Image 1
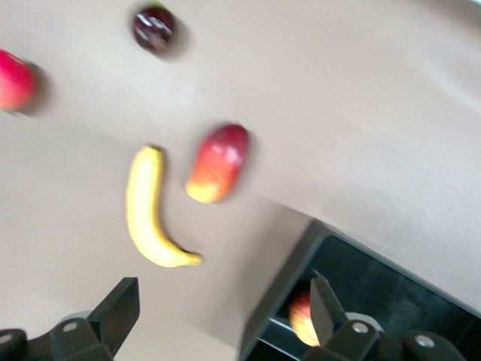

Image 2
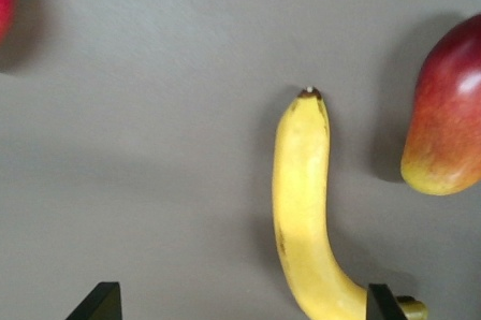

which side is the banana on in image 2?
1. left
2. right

2. right

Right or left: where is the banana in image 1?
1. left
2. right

1. left

